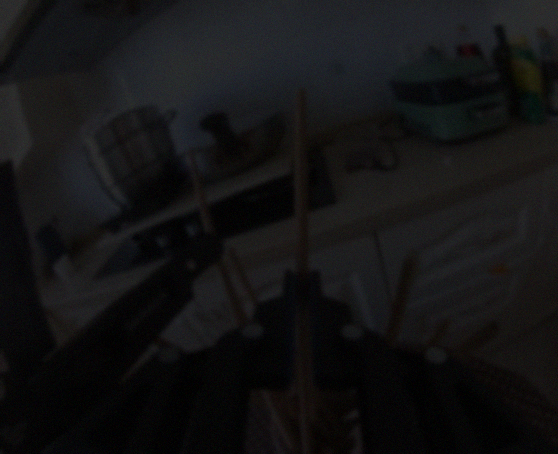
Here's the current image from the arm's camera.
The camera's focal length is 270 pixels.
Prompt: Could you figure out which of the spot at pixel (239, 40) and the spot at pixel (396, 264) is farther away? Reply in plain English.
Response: The spot at pixel (239, 40) is further.

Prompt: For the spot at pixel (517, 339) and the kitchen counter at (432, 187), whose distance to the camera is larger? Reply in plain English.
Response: That's the spot at pixel (517, 339).

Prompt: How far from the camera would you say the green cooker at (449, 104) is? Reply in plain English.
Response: 0.439 meters or so.

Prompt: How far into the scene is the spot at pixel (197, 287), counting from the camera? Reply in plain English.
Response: Its depth is about 0.542 meters.

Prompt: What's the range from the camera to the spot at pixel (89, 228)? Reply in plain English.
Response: Around 1.262 meters.

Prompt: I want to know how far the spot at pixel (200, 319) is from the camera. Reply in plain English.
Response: The depth is 0.598 meters.

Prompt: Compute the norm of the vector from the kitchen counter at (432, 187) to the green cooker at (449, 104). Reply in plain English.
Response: Around 0.216 meters, point to point.

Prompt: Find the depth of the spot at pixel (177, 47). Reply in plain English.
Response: 0.783 meters, roughly.

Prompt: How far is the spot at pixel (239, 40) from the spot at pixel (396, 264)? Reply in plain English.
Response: About 0.855 meters, straight-line.

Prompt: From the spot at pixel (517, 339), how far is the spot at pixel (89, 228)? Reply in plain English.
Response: Close to 2.075 meters.

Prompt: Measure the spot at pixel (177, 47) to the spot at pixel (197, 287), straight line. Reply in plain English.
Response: About 0.842 meters.

